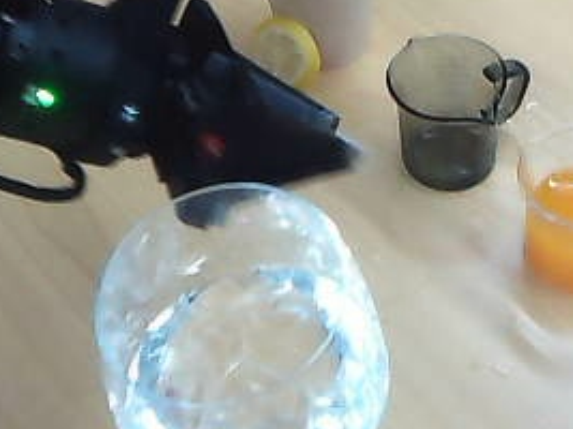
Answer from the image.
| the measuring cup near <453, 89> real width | 5.7 cm. |
